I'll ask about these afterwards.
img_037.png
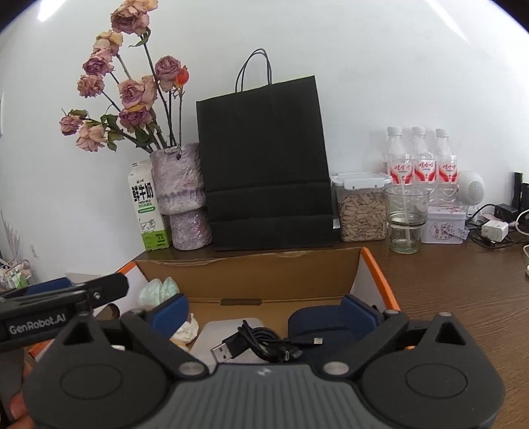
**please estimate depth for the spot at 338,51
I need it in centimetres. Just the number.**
42

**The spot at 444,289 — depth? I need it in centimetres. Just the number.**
27

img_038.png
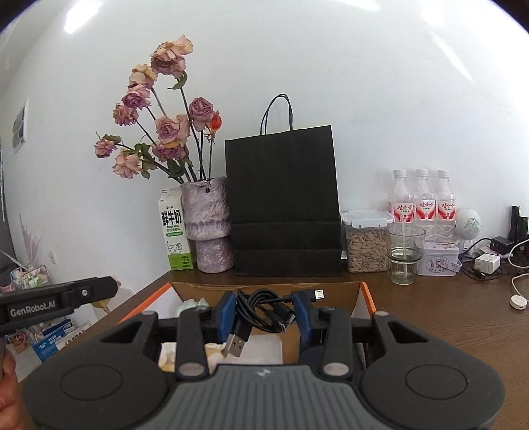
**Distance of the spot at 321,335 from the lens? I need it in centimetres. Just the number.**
9

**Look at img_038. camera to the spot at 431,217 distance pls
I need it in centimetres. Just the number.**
49

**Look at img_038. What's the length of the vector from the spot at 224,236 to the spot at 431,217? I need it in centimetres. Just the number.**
52

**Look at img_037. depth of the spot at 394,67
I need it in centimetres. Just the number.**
40

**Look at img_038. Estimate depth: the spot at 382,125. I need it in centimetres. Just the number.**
51

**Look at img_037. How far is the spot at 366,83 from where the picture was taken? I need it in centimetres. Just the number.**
43

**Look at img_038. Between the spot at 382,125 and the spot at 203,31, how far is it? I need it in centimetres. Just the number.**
61

